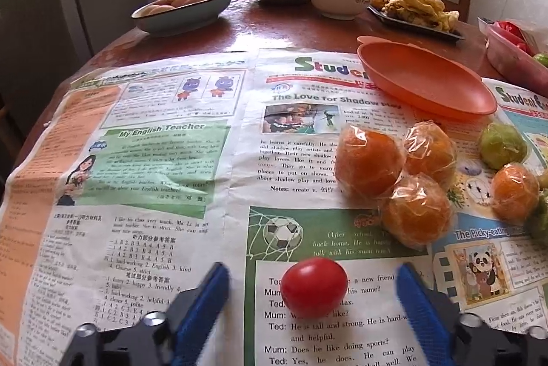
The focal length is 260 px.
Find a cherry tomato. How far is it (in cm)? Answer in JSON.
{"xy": [312, 286], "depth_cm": 10.3}
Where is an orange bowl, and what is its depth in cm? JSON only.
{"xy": [421, 78], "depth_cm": 25.8}
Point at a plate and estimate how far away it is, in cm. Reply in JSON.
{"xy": [438, 34], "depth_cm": 38.9}
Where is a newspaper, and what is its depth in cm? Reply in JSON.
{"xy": [166, 168], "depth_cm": 16.0}
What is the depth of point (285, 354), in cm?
10.5
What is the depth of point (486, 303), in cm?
12.3
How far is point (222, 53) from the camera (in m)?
0.256
